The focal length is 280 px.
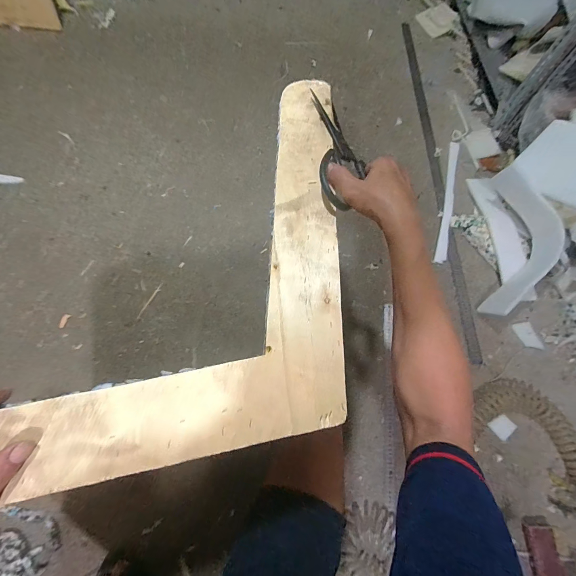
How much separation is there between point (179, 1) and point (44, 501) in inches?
79.63

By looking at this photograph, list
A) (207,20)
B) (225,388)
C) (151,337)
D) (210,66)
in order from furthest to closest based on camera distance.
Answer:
(207,20) > (210,66) > (151,337) > (225,388)

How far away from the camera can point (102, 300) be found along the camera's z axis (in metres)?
0.825

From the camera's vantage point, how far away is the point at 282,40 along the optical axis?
1.279 metres

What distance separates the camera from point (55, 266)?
865 millimetres

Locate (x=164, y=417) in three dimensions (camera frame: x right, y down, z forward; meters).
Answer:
(-0.120, 0.125, 0.275)

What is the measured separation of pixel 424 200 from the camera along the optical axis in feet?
3.229

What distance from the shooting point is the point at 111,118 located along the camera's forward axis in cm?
108.6

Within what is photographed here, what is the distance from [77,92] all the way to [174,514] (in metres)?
1.489

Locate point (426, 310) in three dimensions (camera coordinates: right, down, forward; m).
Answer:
(0.144, 0.024, 0.295)

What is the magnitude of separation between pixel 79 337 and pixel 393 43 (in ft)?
5.637

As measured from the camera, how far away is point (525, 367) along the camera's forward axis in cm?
82.3

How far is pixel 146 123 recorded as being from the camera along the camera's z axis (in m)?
1.079

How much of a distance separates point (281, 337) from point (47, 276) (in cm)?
90.3

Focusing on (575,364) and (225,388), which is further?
(575,364)

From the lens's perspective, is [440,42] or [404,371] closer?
[404,371]

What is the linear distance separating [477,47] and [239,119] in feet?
3.437

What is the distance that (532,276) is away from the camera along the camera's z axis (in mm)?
790

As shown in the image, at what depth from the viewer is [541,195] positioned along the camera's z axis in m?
0.860

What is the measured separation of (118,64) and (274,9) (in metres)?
0.776

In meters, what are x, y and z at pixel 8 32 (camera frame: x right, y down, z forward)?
(-1.195, -1.091, 1.213)

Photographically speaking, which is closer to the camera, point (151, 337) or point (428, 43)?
point (151, 337)

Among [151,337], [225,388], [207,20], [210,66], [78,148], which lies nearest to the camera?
[225,388]
